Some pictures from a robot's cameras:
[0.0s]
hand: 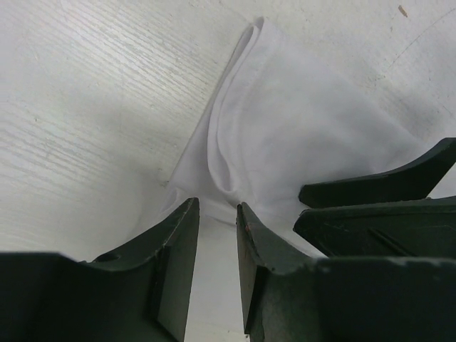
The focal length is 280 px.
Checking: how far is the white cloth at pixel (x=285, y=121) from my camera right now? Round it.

Approximately 21 cm

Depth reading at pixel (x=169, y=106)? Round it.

Approximately 18 cm

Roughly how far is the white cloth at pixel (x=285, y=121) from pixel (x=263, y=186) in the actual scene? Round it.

Approximately 5 cm

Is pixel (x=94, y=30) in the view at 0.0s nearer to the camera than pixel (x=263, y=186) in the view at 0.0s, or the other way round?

Pixel (x=94, y=30) in the view at 0.0s

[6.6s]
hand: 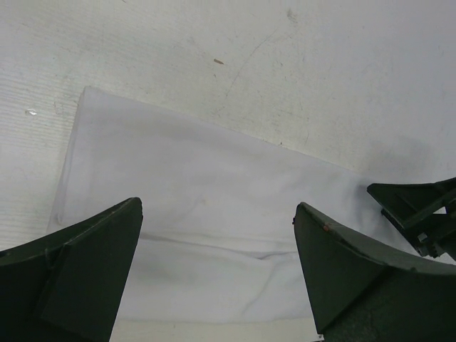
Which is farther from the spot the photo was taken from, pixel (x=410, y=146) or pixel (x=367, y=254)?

Pixel (x=410, y=146)

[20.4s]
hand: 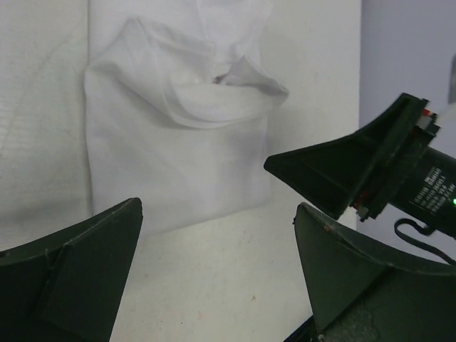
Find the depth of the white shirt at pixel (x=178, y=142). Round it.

Approximately 28 cm

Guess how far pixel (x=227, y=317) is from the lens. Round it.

Approximately 35 cm

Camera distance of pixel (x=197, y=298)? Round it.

Approximately 32 cm

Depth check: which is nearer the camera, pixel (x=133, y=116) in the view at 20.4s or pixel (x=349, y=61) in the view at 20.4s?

Pixel (x=133, y=116) in the view at 20.4s

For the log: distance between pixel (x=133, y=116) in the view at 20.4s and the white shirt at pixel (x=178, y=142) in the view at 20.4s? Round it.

Approximately 5 cm

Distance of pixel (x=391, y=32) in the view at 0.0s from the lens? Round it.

Approximately 22 cm

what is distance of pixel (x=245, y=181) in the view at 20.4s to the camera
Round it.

Approximately 36 cm

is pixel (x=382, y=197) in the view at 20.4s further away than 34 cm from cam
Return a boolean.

False

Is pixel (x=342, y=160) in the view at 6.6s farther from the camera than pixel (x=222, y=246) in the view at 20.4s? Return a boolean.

True

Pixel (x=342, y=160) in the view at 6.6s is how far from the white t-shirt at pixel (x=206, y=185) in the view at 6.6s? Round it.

Approximately 22 cm

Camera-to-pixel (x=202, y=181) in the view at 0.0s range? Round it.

Approximately 20 cm

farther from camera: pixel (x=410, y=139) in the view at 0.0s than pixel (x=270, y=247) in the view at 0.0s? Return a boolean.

True

